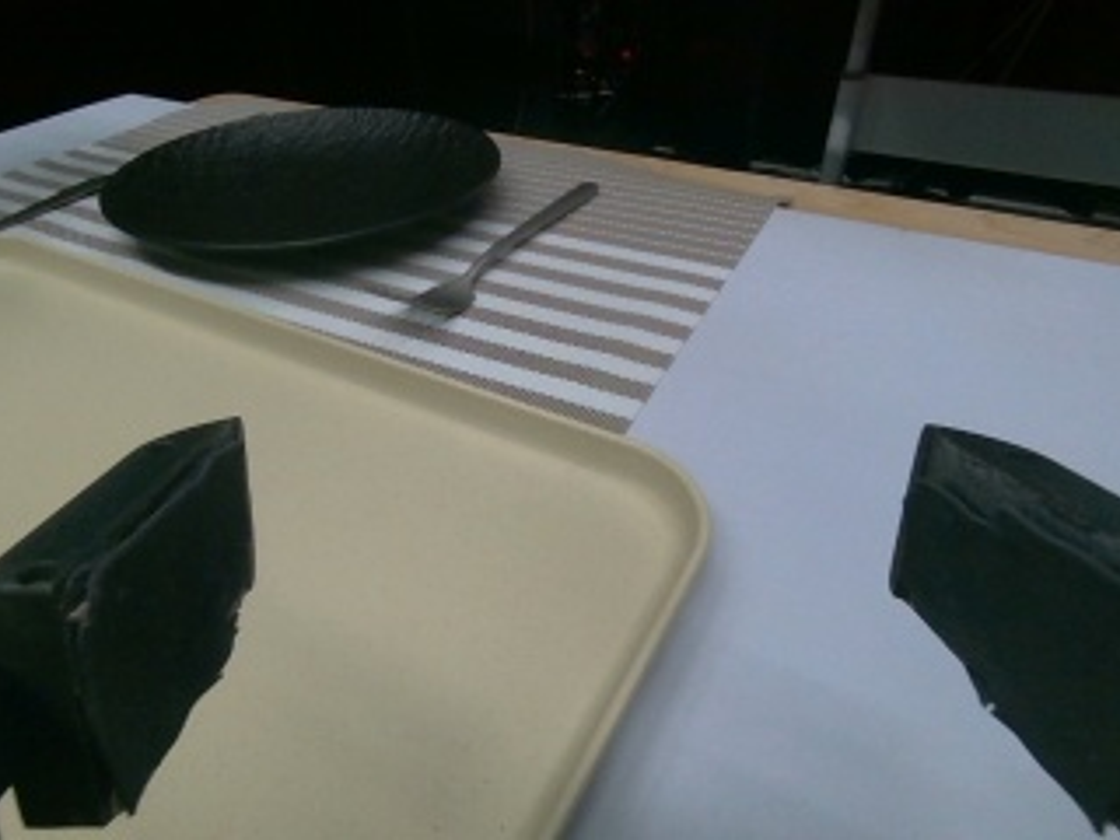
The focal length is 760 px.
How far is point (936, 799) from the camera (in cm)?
15.7
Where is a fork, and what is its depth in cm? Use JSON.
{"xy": [449, 299], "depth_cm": 32.8}
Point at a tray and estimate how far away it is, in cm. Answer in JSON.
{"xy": [484, 533], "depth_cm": 21.6}
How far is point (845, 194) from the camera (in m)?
0.461
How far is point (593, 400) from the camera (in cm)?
26.9
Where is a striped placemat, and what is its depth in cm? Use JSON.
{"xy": [572, 334], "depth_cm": 30.5}
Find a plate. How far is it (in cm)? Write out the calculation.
Pixel: (299, 180)
Opposite edges: (102, 201), (498, 157)
Span in pixels = √((498 - 102)² + (201 - 157)²) = 398 px
Real span ≈ 20.4 cm
Distance from the camera = focal length · real span / span in pixels = 760 · 20.4 / 398 = 39.0 cm
